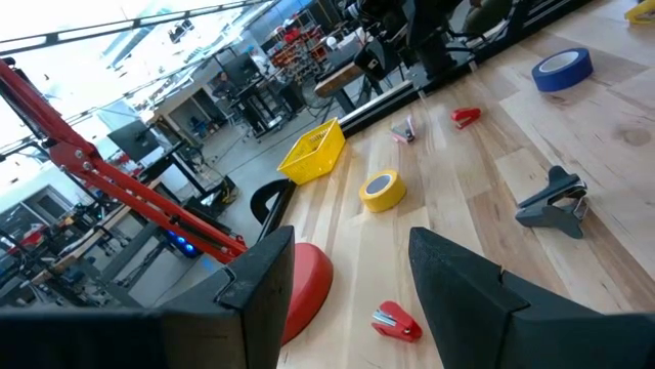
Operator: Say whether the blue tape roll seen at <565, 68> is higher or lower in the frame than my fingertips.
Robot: higher
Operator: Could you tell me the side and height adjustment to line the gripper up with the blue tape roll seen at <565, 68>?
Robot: right by 278 millimeters, then up by 57 millimeters
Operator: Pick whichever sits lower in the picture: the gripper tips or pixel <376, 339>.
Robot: pixel <376, 339>
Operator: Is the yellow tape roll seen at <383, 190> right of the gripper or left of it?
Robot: right
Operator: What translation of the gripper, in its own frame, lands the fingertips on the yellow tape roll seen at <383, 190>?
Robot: right by 59 millimeters, then down by 96 millimeters, then forward by 313 millimeters
